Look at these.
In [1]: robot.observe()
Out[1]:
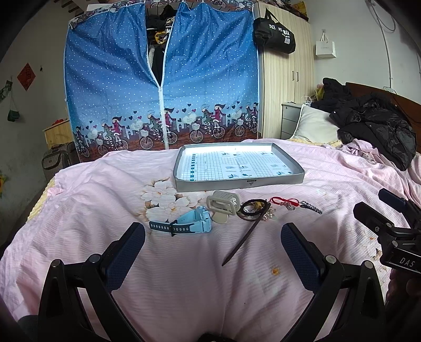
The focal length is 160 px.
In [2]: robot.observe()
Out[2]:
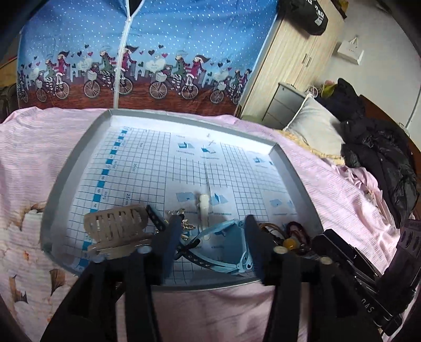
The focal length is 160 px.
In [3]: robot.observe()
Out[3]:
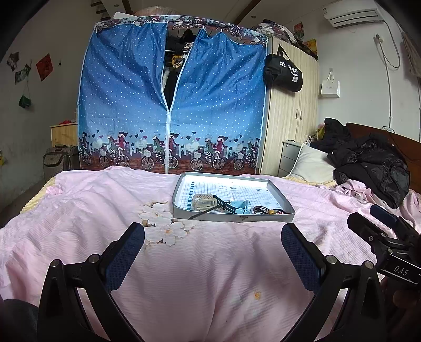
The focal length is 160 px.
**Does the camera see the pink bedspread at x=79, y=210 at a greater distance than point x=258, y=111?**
Nope.

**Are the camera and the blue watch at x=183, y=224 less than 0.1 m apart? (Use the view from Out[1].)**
Nope.

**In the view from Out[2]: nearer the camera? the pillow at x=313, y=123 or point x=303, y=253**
Point x=303, y=253.

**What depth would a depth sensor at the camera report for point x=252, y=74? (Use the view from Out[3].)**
1.104 m.

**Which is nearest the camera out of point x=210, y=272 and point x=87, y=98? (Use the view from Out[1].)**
Point x=210, y=272.

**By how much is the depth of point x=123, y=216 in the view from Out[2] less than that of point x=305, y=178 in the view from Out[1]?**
0.320 m.

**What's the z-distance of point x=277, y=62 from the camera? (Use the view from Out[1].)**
1.071 m.

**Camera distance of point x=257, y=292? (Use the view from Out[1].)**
0.154 m.

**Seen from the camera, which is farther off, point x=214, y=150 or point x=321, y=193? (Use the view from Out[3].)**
Point x=214, y=150.

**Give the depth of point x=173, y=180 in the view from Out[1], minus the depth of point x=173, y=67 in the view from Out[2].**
-0.216 m.

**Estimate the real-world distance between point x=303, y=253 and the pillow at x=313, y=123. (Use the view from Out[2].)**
0.716 m.

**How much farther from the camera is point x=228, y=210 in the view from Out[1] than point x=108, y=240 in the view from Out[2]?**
0.221 m.

